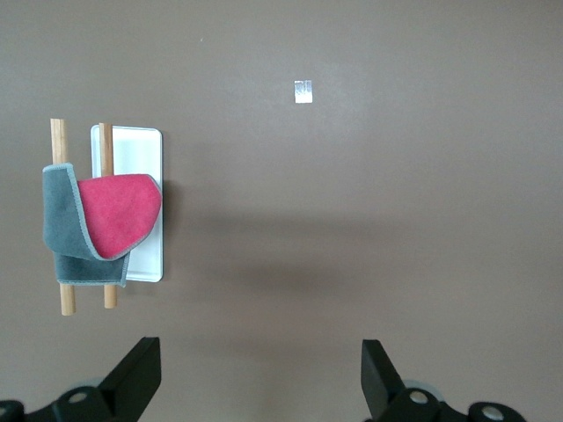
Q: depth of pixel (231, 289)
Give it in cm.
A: About 55.5 centimeters.
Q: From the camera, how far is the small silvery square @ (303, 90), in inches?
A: About 19.4 inches.
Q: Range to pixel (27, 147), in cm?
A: About 53.0 centimeters.
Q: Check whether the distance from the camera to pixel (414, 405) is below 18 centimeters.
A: Yes.
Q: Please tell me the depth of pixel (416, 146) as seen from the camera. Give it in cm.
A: About 50.0 centimeters.
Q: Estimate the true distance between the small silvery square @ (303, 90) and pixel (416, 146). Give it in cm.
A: About 18.5 centimeters.
